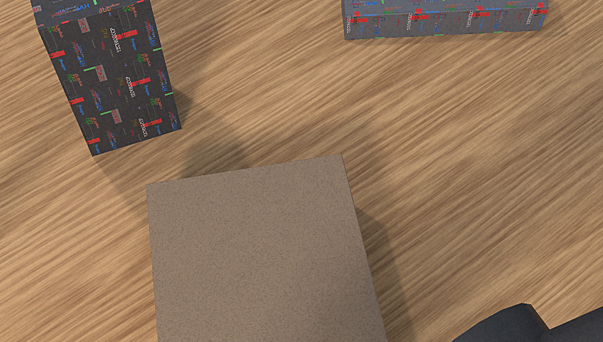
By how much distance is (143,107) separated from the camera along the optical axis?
27.10 inches

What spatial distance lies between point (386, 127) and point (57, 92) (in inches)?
12.56

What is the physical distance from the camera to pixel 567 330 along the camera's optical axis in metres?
0.311

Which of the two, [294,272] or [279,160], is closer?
[294,272]

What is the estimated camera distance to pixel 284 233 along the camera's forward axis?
59.4cm

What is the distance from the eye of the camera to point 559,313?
625 millimetres

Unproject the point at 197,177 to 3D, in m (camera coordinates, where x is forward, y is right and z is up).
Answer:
(0.623, -0.083, -0.005)

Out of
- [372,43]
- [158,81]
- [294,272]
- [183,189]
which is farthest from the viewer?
[372,43]

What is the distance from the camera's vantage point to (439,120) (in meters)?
0.732

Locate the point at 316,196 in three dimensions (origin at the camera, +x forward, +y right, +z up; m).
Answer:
(0.611, 0.011, -0.020)

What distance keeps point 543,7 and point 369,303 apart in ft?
1.226

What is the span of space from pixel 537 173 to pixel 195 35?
1.185 ft

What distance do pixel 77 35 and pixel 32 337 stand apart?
24.0cm

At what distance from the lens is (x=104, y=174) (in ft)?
2.318

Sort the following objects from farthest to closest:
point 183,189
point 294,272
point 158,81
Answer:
point 158,81
point 183,189
point 294,272

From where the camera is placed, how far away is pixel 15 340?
622 millimetres

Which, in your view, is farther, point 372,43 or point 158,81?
point 372,43

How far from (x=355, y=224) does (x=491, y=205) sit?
0.149 meters

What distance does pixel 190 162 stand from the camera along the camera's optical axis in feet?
2.335

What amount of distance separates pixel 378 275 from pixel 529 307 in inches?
12.40

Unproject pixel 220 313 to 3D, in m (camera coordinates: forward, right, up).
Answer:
(0.559, -0.058, -0.101)

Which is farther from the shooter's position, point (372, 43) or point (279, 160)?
point (372, 43)

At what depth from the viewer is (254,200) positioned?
2.002 ft
